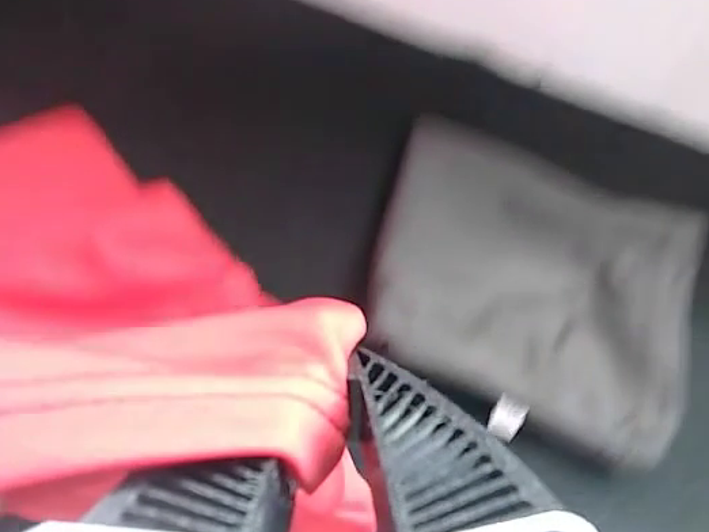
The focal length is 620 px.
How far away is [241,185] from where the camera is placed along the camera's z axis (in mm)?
333

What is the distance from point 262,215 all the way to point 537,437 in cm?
18.4

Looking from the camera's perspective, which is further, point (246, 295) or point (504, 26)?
point (504, 26)

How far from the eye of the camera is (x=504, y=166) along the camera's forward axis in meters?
0.380

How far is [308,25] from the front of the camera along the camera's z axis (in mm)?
395

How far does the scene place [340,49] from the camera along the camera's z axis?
15.53 inches

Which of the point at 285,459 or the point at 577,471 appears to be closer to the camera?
the point at 285,459

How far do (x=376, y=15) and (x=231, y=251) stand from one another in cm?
20.8

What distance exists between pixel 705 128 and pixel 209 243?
368mm

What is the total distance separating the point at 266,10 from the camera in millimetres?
391

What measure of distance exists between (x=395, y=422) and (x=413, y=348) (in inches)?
7.13

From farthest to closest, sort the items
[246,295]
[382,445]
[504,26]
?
[504,26], [246,295], [382,445]

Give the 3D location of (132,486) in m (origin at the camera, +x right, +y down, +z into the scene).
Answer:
(-0.031, 0.031, 0.088)

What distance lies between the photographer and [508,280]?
0.326m

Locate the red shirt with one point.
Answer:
(97, 330)

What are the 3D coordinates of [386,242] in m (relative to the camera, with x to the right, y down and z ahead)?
(0.017, -0.012, 0.320)

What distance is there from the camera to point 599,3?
38.2 centimetres

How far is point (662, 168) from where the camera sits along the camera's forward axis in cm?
43.3
